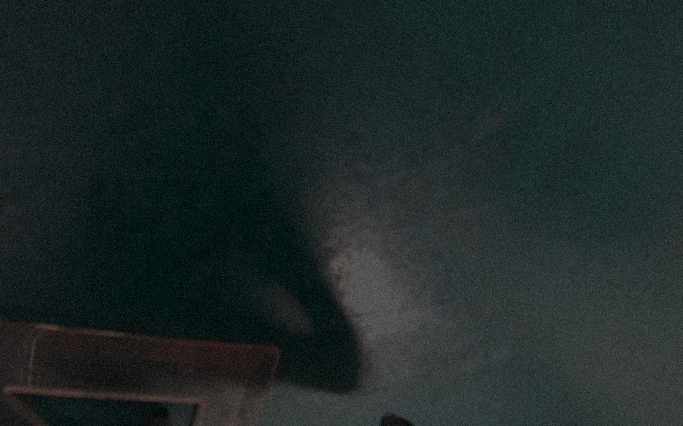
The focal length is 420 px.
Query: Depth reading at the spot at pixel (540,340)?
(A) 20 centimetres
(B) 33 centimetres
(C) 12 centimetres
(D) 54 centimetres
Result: C
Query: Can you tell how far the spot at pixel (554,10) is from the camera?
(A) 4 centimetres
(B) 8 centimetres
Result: B
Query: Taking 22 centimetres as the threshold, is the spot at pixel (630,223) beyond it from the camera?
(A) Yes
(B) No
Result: B
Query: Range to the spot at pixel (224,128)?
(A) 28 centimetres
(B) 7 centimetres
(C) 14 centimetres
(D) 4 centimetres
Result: B
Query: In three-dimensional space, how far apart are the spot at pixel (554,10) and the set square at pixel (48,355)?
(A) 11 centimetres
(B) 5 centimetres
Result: A
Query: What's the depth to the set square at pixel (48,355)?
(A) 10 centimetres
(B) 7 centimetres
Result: B
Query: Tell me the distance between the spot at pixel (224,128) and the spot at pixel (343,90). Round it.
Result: 2 centimetres.
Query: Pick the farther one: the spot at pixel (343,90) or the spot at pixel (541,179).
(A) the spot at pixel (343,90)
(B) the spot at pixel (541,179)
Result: B
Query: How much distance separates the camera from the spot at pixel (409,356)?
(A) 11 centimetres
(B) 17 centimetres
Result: A
